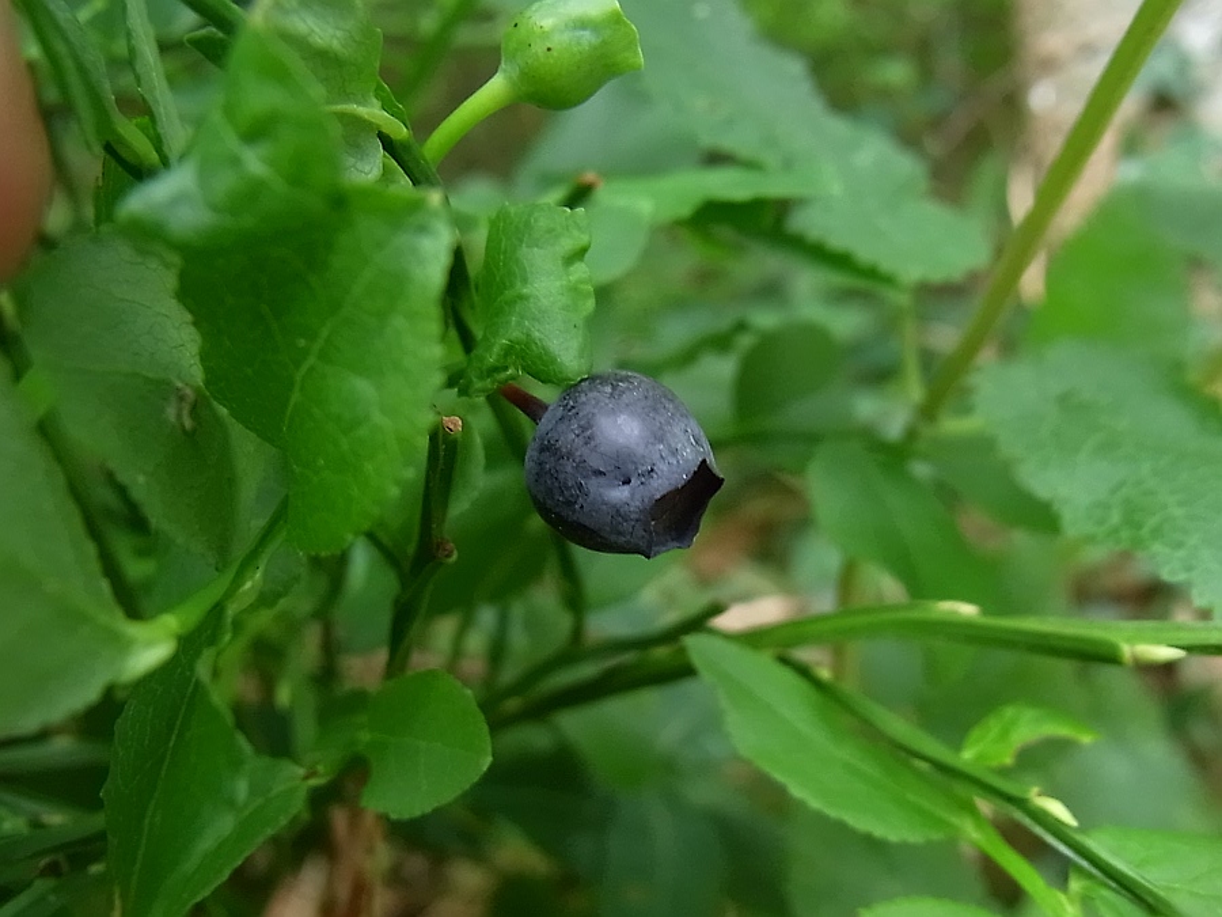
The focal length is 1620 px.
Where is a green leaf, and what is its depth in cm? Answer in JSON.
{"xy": [307, 292], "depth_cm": 5.8}
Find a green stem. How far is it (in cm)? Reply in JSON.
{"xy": [885, 624], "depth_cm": 8.4}
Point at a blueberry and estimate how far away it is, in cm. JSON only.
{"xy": [621, 466], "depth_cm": 6.5}
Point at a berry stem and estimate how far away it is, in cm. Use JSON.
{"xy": [469, 116], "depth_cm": 7.0}
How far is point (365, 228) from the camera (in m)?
0.06
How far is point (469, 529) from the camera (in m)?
0.10
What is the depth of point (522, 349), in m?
0.06
